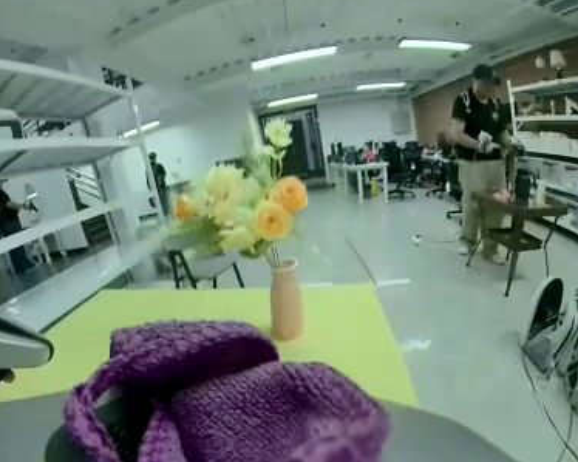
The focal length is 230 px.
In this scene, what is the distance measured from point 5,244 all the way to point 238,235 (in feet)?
3.41

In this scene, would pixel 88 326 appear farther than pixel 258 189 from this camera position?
Yes

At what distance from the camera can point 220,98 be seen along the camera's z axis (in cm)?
482.2

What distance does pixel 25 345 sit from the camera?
0.10m

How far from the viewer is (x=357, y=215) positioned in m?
4.17

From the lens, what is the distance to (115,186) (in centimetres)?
170.5

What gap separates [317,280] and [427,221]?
87.52 inches

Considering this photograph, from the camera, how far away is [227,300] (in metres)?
0.53

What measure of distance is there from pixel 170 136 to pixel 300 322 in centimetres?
580.4

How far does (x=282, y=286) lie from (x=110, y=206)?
1350 mm

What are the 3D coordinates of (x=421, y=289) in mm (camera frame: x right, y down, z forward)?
(1095, 447, 1886)

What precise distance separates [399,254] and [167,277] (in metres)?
2.60

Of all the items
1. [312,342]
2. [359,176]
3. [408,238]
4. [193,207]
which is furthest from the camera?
[359,176]

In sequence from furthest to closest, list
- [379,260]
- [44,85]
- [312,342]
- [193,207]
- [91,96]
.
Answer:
[379,260] → [91,96] → [44,85] → [312,342] → [193,207]

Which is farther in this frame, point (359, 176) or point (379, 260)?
point (359, 176)

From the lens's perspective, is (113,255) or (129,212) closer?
(113,255)

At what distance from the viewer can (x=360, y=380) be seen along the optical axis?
12.19 inches

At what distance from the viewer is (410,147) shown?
5756 mm

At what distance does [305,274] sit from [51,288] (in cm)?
217.9

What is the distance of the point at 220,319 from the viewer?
458mm

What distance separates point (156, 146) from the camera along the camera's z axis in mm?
4910

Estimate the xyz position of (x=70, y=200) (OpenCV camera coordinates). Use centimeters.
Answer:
(-363.4, -64.2, 283.3)

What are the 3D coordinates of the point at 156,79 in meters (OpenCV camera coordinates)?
(-1.818, -2.392, 2.860)
